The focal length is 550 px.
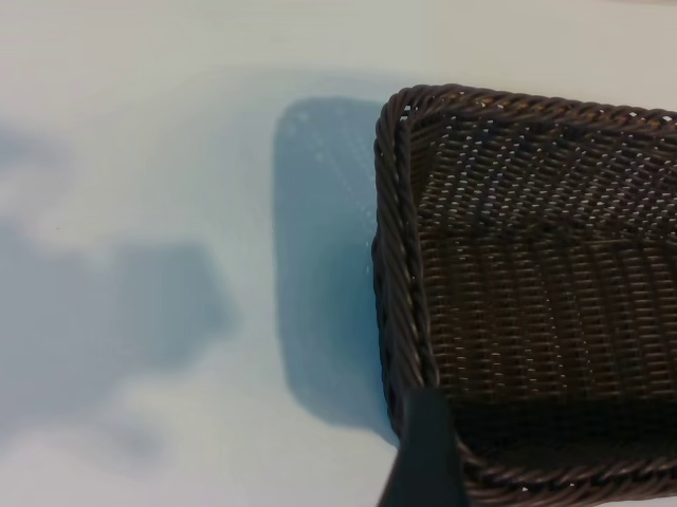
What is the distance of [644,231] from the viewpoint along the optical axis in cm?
26.4

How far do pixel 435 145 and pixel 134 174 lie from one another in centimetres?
12.8

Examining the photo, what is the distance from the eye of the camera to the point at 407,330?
0.172 meters

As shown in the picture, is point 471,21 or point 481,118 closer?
point 481,118

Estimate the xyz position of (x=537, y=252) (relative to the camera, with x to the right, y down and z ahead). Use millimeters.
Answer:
(89, 7, 254)

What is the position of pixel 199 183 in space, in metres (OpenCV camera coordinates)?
(-0.064, -0.024, 0.243)

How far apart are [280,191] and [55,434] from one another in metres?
0.130

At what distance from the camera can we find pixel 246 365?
0.220 m

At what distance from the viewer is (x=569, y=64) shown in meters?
0.320

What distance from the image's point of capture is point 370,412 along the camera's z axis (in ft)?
0.736

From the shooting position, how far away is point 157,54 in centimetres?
26.2

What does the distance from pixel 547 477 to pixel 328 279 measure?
0.117 m

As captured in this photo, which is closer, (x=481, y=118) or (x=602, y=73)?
(x=481, y=118)

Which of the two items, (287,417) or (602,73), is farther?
(602,73)

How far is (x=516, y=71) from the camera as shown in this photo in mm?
308

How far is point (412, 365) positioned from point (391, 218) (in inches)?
1.94

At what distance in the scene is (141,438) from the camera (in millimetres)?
202

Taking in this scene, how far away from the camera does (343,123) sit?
0.272 metres

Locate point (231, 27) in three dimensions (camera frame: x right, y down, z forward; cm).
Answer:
(-5.7, -10.6, 27.7)

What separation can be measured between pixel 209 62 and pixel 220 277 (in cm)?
10.9

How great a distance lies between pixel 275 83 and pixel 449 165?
0.100 meters
